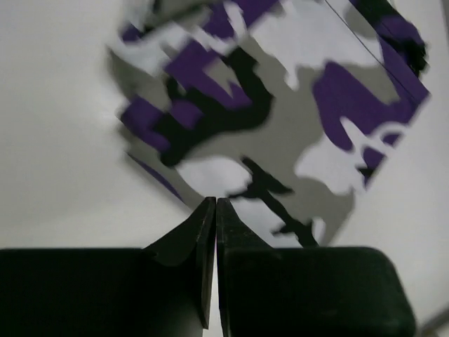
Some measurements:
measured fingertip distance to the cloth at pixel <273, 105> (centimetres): 13
